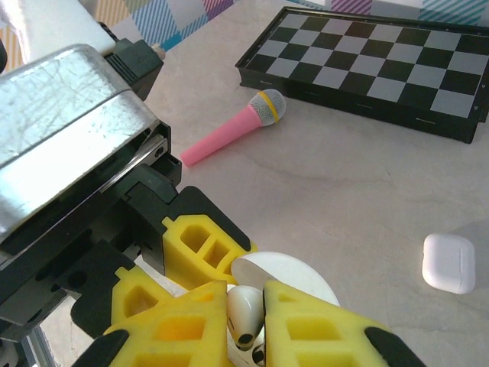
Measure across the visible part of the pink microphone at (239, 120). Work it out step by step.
True size ≈ 14.6 cm
Endpoints: (195, 143), (283, 99)
Size in the image = √((283 - 195)² + (143 - 99)²) = 98 px
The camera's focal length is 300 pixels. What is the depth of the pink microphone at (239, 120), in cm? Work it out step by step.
Distance from the camera = focal length × true size / size in the image = 300 × 14.6 / 98 = 44.7 cm
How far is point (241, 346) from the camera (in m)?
0.09
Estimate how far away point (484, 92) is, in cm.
37.0
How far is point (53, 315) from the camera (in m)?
0.38
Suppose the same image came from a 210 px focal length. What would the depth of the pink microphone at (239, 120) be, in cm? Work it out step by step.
Distance from the camera = focal length × true size / size in the image = 210 × 14.6 / 98 = 31.3 cm
